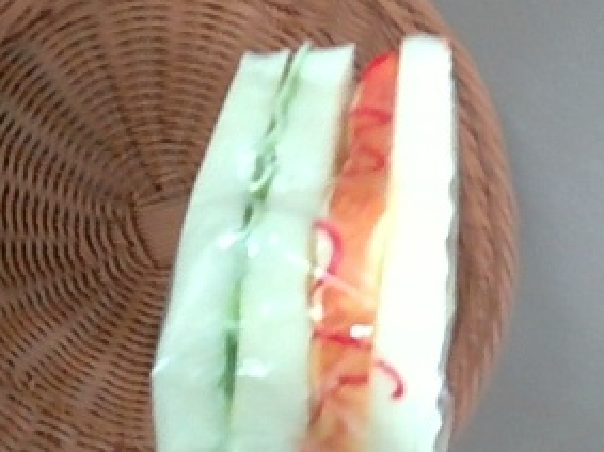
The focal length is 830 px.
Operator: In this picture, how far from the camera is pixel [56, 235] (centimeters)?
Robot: 39.2cm
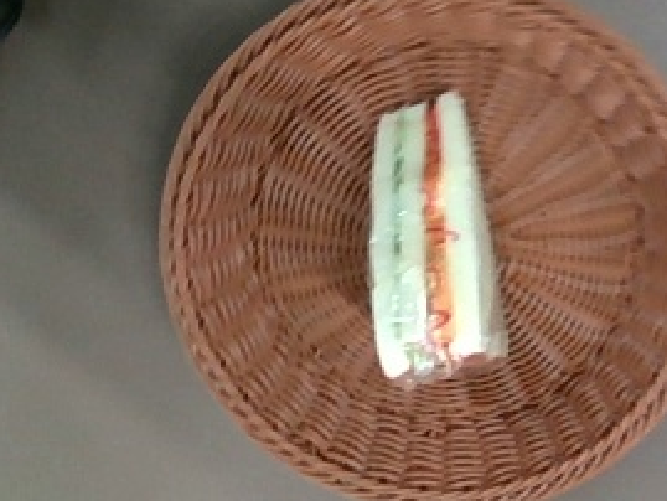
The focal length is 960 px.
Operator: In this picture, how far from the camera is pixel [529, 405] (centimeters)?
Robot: 55.6cm
